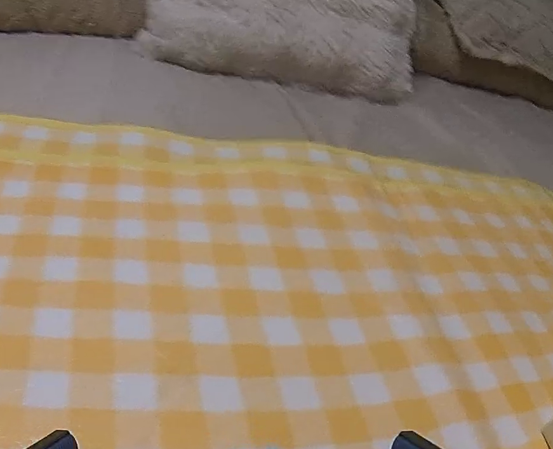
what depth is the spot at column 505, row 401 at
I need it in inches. The camera is separated from the spot at column 505, row 401 by 9.3 in.
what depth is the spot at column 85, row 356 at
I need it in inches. The camera is separated from the spot at column 85, row 356 by 7.6 in.
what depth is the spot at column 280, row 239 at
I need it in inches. The camera is separated from the spot at column 280, row 239 by 12.0 in.
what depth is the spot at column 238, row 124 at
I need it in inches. The camera is separated from the spot at column 238, row 124 by 17.3 in.
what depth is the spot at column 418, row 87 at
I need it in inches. The camera is separated from the spot at column 418, row 87 by 27.6 in.
